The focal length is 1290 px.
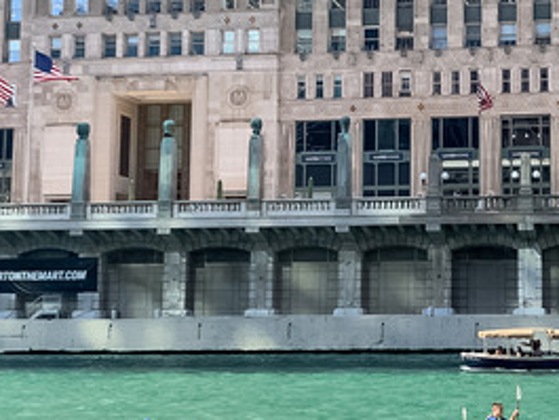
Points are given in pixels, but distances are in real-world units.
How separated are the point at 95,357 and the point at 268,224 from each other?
1166cm

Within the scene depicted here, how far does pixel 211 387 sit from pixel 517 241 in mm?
23984

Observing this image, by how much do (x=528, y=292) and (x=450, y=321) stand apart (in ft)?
23.1

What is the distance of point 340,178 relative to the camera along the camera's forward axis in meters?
75.5

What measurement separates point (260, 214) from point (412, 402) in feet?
91.5

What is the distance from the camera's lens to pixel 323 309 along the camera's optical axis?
76810 millimetres

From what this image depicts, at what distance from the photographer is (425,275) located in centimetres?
7460

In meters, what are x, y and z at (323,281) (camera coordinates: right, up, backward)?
(2.65, -4.24, -76.76)

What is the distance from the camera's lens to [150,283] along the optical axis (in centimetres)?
7965

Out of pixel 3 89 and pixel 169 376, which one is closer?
pixel 169 376

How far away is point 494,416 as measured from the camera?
3628cm

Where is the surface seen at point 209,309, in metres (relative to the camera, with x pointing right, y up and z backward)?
(-4.06, -5.93, -78.91)

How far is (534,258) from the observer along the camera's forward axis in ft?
230

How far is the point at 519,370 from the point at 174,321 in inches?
819

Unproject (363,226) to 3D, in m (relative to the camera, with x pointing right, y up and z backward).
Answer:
(4.69, -0.95, -71.73)

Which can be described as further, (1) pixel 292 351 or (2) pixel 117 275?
(2) pixel 117 275

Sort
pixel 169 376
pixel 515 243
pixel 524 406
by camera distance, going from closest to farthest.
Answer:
pixel 524 406, pixel 169 376, pixel 515 243

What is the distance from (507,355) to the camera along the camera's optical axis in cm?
5632

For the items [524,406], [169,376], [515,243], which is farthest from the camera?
[515,243]

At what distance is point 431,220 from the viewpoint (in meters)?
70.2

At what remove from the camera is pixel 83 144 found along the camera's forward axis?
261ft

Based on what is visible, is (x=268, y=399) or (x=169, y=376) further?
(x=169, y=376)

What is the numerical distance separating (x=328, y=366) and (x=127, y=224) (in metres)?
19.0
